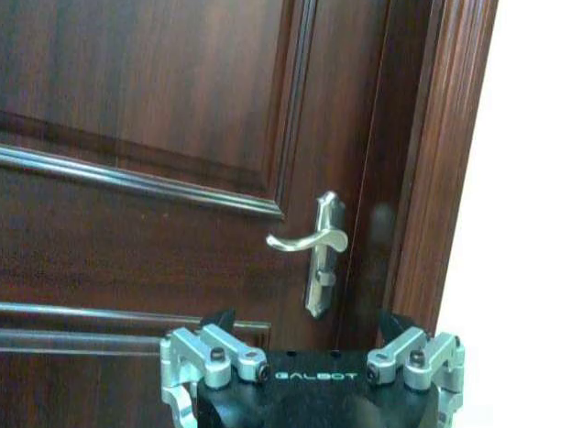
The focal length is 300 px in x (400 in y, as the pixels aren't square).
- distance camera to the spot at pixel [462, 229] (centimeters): 39.6
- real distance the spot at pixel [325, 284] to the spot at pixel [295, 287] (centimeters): 4.5
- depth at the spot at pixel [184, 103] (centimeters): 37.0
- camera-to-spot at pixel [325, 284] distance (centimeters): 42.5
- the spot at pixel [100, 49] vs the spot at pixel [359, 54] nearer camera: spot at pixel [100, 49]
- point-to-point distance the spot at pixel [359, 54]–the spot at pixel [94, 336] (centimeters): 45.1
